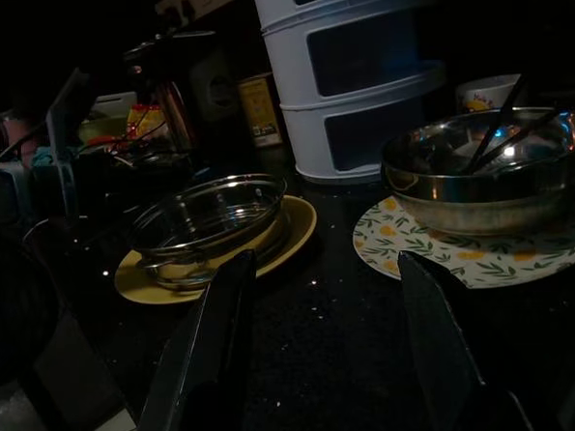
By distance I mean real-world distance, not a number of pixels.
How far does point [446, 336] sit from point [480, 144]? Point [446, 336] lies at a distance from point [480, 144] of about 296 mm.
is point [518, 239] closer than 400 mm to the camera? Yes
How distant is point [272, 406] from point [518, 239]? Straight-line distance, point [518, 239] to point [272, 406]: 213 mm.
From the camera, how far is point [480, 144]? Point [480, 144] has a depth from the camera of 327 mm.
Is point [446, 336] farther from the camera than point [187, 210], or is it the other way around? When point [446, 336] and point [187, 210] are compared by camera distance, the farther is point [187, 210].
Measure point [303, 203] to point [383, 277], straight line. Between point [303, 203] and point [383, 277], the distance is 154 mm.
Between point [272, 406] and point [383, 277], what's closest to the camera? Comparing point [272, 406] with point [383, 277], the nearer to the camera is point [272, 406].
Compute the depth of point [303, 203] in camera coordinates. From the lens, point [303, 203] is about 437 mm away.
